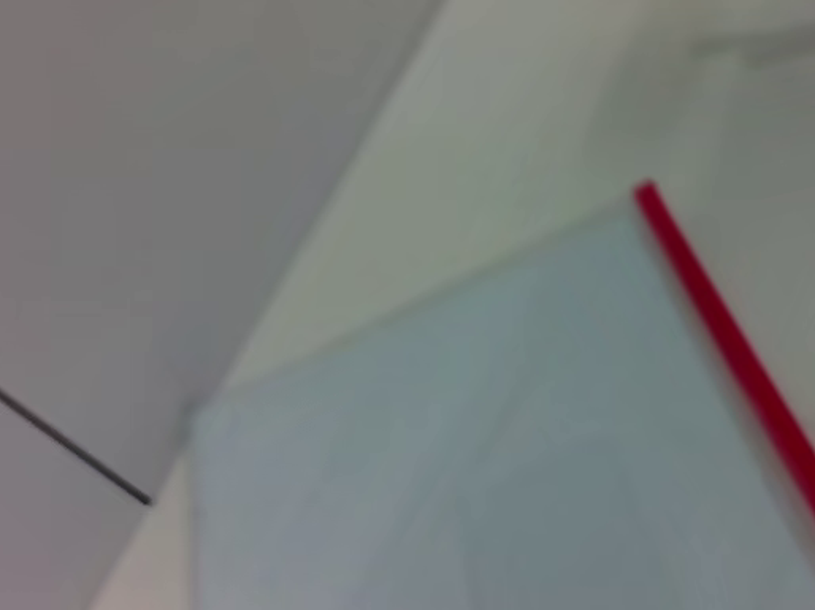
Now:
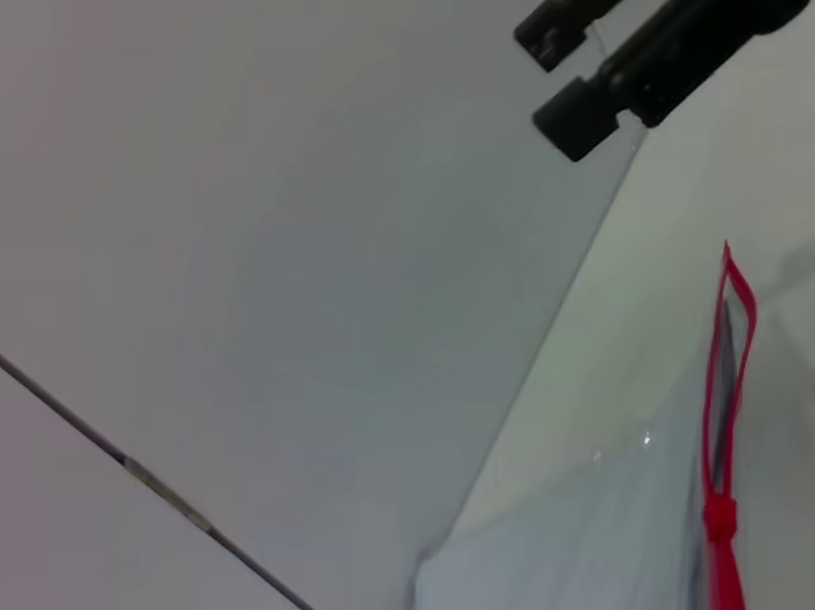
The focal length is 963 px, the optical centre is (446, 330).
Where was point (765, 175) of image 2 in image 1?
[567, 0]
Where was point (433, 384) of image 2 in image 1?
[212, 203]
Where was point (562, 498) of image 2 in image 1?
[346, 325]
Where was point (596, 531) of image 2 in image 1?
[380, 358]
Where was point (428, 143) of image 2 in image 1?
out of view
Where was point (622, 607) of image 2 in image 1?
[401, 431]
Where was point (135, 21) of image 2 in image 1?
out of view
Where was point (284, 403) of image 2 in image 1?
[34, 213]
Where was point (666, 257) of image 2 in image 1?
[465, 82]
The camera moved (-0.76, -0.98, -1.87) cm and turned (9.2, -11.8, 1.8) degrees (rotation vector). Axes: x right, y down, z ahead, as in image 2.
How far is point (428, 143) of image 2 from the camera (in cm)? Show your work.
In image 1: out of view, so can't triangulate
Depth by eye ≈ 47.1 cm
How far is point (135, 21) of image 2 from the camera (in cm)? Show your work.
In image 1: out of view, so can't triangulate
Depth by eye ≈ 36.7 cm
